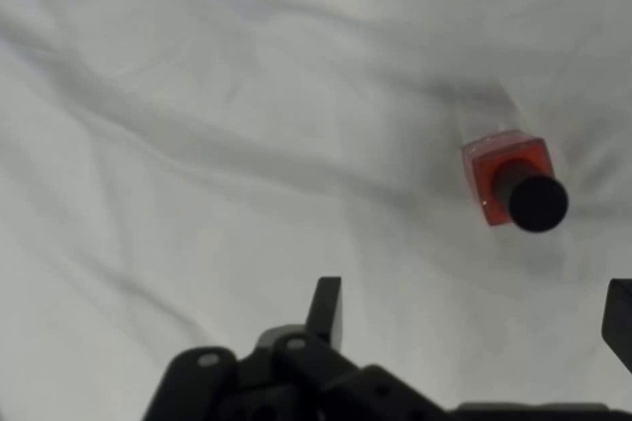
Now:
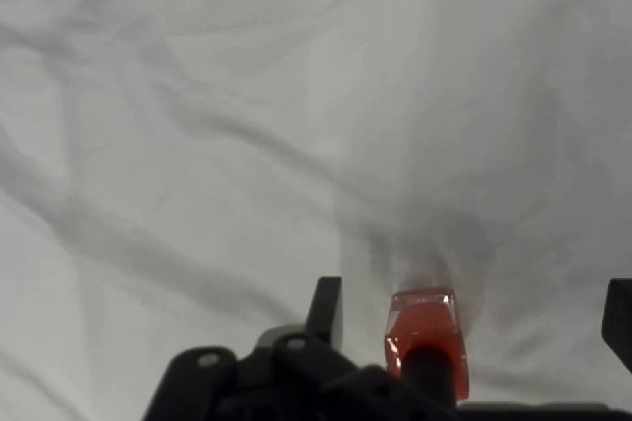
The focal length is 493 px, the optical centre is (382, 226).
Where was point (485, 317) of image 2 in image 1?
[557, 152]
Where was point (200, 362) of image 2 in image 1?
on the gripper
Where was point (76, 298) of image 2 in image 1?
[166, 205]
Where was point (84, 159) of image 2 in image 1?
[153, 65]
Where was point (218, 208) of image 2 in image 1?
[286, 90]
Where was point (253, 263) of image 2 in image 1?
[327, 139]
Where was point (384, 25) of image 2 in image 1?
out of view
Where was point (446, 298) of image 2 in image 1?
[518, 135]
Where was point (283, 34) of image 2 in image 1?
out of view
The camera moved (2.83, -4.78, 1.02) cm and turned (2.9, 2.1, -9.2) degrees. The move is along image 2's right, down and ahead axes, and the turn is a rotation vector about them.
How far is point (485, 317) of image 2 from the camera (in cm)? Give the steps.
Same point in image 1: (557, 152)
Lens distortion: small
With the camera's turn undone = (557, 152) rotated by (-2.9, -2.1, 9.2) degrees = (544, 205)
Shift in y = 205 − 317 = -112 px
Pixels from centre = 205 − 226 = -21 px
Depth = (focal length × move down − pixels from centre × move ahead) ÷ shift = (493 × (-4.78) − (-21) × 1.02) ÷ (-112) = (-2356.54 − (-21.42)) ÷ (-112) = -2335.12 ÷ (-112) = 20.8 cm
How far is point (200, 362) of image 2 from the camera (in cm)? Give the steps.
Same point in image 1: it moves with the camera, so can't triangulate
Estimated depth ≈ 10.5 cm
